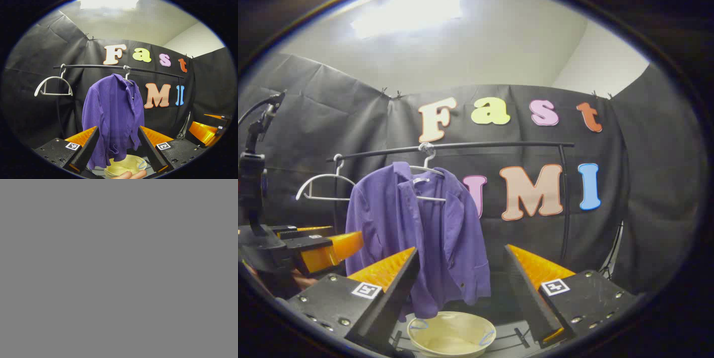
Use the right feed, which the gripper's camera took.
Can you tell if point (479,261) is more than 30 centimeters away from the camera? Yep
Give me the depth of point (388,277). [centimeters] Approx. 7.9 centimeters
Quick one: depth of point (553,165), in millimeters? Approx. 816 millimeters
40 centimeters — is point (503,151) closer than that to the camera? Nope
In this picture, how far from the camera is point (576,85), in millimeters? Approx. 1169 millimeters
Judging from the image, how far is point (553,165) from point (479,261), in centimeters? Approx. 66.0 centimeters
